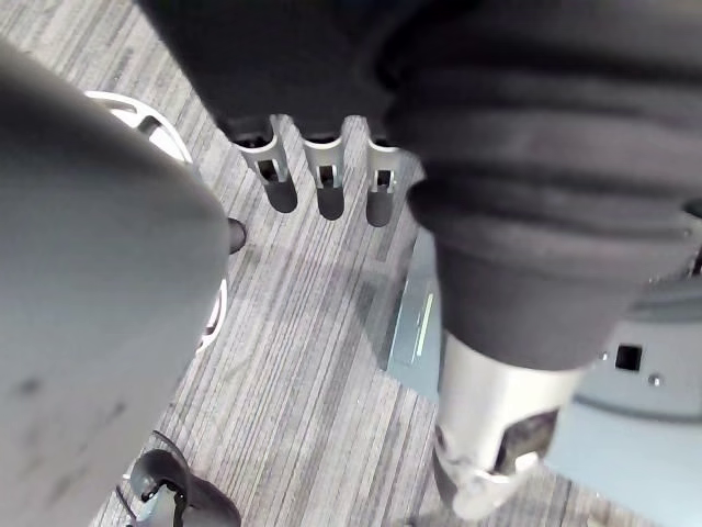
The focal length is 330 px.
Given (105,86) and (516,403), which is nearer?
(516,403)

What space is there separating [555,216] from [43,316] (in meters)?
0.086

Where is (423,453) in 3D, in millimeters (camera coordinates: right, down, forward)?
(119, 326, 605)

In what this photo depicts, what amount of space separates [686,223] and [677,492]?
0.184 meters

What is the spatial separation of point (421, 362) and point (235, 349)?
30.3 cm

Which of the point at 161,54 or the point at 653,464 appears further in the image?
the point at 161,54

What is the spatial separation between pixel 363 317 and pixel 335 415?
0.174 m

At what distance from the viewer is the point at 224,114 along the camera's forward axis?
0.085 m

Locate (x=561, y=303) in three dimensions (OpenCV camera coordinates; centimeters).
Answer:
(4.3, 0.6, 7.0)

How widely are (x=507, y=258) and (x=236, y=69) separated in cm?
6.3

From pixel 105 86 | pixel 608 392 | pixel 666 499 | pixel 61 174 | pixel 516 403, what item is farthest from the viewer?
pixel 105 86

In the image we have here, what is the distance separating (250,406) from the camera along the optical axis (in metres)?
0.544

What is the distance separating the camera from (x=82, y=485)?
0.234 feet

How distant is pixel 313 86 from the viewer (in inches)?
2.56

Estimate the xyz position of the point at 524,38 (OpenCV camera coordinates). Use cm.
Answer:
(2.4, -3.4, 4.8)

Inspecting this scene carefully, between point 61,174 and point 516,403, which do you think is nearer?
point 61,174

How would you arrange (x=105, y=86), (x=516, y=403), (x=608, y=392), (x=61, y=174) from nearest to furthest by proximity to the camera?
(x=61, y=174) < (x=516, y=403) < (x=608, y=392) < (x=105, y=86)

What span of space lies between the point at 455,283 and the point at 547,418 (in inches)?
2.18

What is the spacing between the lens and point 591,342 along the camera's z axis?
0.080m

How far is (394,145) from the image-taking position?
6.7cm

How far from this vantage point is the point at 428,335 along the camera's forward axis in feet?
1.513

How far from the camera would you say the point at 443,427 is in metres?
0.114

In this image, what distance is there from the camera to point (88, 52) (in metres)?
0.532
